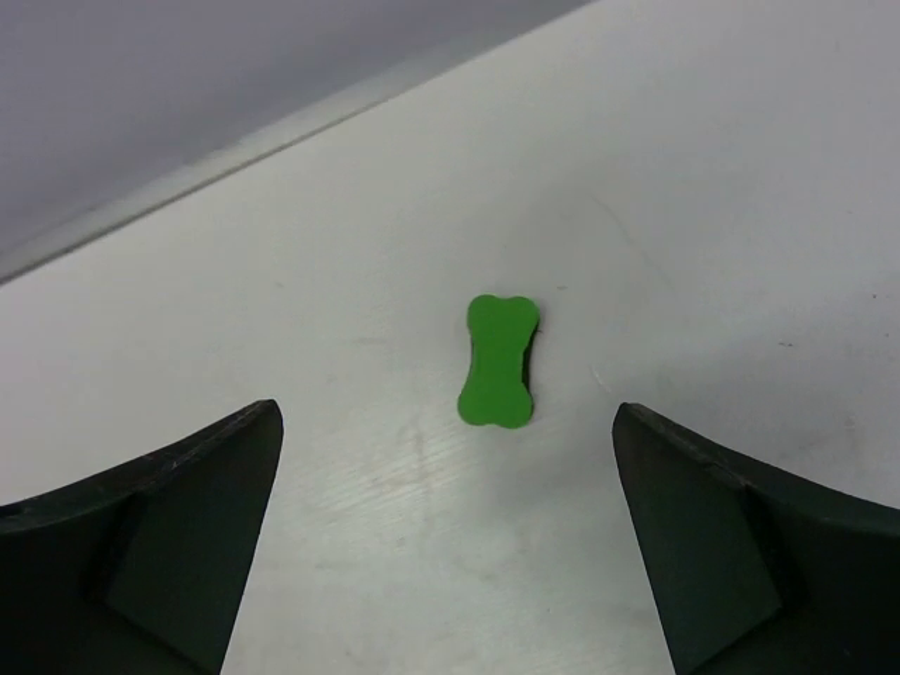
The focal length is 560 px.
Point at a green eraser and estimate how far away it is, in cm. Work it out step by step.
Pixel: (495, 397)
Opposite edges: (493, 424), (503, 299)
Size in pixels = √((503 - 493)² + (424 - 299)²) = 125 px
Physical size ≈ 6.9 cm
Depth = focal length · physical size / size in pixels = 560 · 6.9 / 125 = 30.9 cm
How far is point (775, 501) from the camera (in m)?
0.077
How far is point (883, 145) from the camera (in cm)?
29.6
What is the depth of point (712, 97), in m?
0.320
